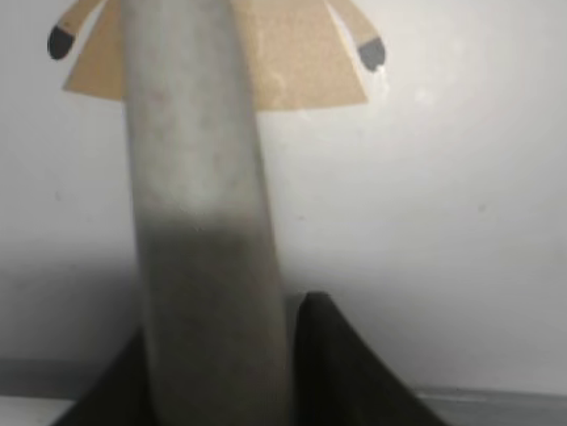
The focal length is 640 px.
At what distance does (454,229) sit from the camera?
12.9 cm

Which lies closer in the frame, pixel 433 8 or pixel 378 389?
pixel 378 389

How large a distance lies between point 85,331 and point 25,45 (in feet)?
0.199

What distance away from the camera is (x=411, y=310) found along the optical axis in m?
0.130

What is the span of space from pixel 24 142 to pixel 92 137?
15 mm

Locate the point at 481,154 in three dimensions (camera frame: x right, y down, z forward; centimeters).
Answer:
(3.8, -1.1, 12.7)

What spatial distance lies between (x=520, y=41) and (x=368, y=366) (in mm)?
71

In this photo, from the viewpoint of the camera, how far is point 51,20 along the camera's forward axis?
0.130 m

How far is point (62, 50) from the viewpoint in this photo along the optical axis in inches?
5.12

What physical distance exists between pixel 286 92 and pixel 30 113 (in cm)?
5.3

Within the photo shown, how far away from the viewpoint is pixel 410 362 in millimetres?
131

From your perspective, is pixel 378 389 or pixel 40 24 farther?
pixel 40 24

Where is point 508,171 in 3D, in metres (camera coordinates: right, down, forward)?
(0.043, -0.008, 0.127)

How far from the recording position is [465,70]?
126mm

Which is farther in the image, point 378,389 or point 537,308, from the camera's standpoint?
point 537,308

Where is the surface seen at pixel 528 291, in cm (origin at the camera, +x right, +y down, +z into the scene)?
(4.7, 1.5, 12.9)

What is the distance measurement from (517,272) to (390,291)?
0.024 metres

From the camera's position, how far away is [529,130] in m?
0.126

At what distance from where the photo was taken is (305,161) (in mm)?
129

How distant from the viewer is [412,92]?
127 mm
